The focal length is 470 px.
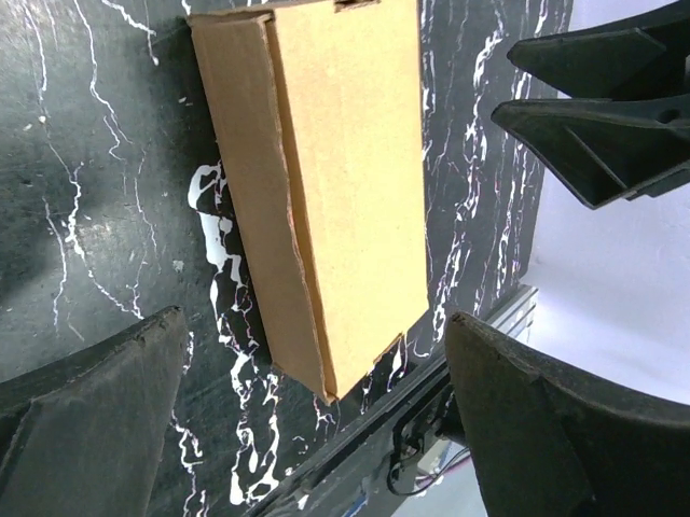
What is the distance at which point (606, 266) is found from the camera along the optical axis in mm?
644

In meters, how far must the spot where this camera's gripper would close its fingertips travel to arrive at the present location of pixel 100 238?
0.090

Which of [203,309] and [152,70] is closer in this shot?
[152,70]

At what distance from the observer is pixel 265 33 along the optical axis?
15.3cm

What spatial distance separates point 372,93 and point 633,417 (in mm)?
166

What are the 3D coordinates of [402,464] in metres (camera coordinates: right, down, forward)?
(0.056, 0.201, 0.453)

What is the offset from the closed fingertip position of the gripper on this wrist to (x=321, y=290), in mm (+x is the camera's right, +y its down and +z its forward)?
(0, -5, 56)

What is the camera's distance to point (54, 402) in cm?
7.4

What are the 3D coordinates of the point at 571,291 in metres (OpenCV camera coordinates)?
(0.325, 0.047, 0.684)

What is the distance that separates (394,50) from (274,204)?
0.087 meters

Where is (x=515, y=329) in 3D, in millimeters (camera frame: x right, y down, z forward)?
(250, 104, 696)

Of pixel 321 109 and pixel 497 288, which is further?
pixel 497 288

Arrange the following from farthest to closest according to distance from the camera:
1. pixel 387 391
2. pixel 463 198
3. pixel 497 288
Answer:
1. pixel 497 288
2. pixel 463 198
3. pixel 387 391

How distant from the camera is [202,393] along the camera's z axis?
0.759 ft

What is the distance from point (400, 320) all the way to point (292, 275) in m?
0.090

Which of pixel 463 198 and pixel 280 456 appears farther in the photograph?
pixel 463 198

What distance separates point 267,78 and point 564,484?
143mm

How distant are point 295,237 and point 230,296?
6.1cm

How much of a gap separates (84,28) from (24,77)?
26 mm

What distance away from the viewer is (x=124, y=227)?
0.585 feet

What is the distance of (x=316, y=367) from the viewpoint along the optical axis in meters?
0.230

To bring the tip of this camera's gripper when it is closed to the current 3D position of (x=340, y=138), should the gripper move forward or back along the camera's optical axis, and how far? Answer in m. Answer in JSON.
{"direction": "forward", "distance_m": 0.042}

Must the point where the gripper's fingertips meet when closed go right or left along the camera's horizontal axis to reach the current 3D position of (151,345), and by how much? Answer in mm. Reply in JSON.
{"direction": "left", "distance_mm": 39}

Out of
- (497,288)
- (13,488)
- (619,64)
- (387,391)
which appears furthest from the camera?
(497,288)

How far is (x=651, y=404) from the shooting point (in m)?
0.077

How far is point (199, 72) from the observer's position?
18.9cm

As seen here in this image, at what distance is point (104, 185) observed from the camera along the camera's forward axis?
6.63 inches
